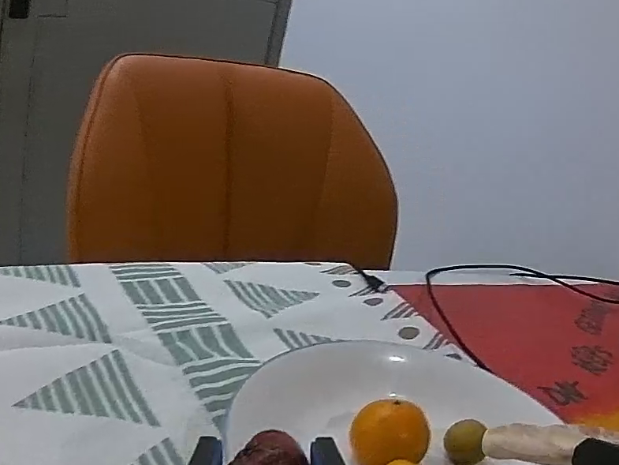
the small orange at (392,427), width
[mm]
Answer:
Something like 42 millimeters.
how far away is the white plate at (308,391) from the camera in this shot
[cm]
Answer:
I'd say 32.5 centimeters.
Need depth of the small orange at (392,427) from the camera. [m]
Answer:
Its depth is about 0.291 meters.
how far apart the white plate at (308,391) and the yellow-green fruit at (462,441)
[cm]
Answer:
Roughly 9.0 centimeters in a straight line.
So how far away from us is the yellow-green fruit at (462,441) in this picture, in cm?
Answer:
Roughly 30.3 centimeters from the viewpoint.
